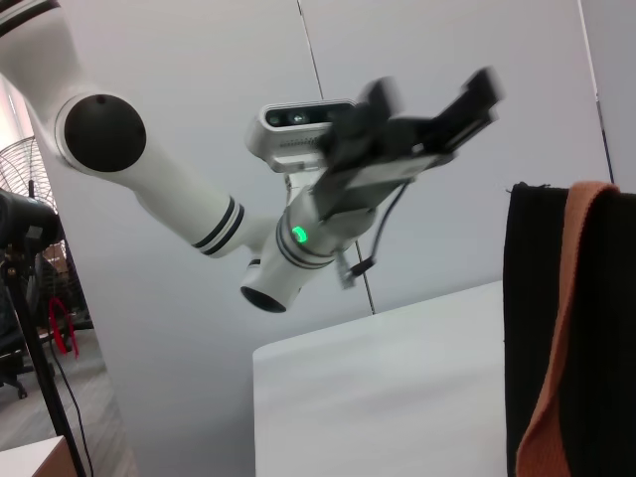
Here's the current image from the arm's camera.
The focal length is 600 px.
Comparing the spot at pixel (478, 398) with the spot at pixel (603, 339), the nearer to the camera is the spot at pixel (603, 339).
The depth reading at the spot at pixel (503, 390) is 0.573 m.
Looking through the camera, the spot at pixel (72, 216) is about 0.852 m away.
